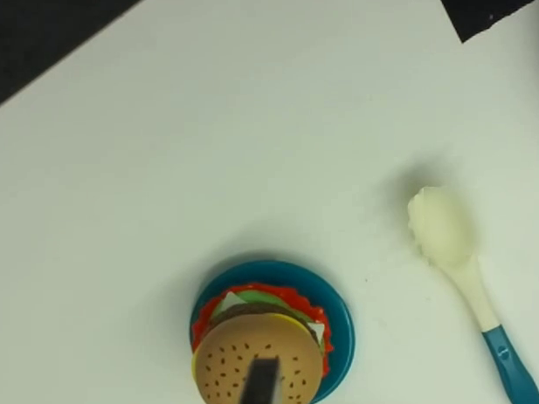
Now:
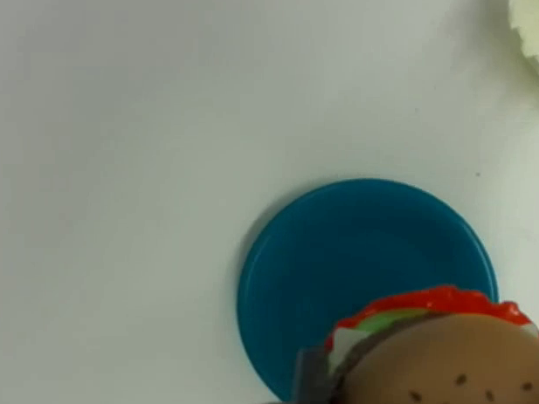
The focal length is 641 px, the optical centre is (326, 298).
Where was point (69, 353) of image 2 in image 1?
[67, 303]
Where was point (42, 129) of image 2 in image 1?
[92, 159]
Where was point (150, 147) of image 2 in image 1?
[163, 195]
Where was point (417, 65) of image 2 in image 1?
[348, 205]
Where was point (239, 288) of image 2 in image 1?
[194, 302]
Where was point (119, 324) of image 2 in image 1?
[107, 295]
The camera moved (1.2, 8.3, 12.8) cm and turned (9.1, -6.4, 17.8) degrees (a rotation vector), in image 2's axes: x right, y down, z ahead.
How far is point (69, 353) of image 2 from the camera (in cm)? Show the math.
Same point in image 1: (67, 303)
Lens distortion: small
Without the rotation = (67, 303) rotated by (-9.1, 6.4, -17.8) degrees = (170, 470)
Shift in y = 470 − 353 = 117 px
Pixels from centre = 470 − 298 = 172 px
Depth = (focal length × move down − pixels from centre × move ahead) / shift = (641 × 8.3 − 172 × 12.8) / 117 = (5320.3 − 2201.6) / 117 = 3118.7 / 117 = 26.7 cm
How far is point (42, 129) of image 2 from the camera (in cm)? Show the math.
Same point in image 1: (92, 159)
Lens distortion: small
Without the rotation = (92, 159) rotated by (-9.1, 6.4, -17.8) degrees = (158, 328)
Shift in y = 328 − 129 = 199 px
Pixels from centre = 328 − 298 = 30 px
Depth = (focal length × move down − pixels from centre × move ahead) / shift = (641 × 8.3 − 30 × 12.8) / 199 = (5320.3 − 384) / 199 = 4936.3 / 199 = 24.8 cm
